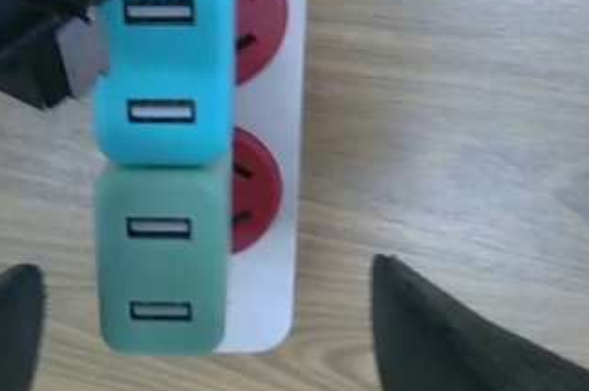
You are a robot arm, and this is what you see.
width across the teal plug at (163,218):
2.7cm
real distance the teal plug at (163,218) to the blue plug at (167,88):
2.6cm
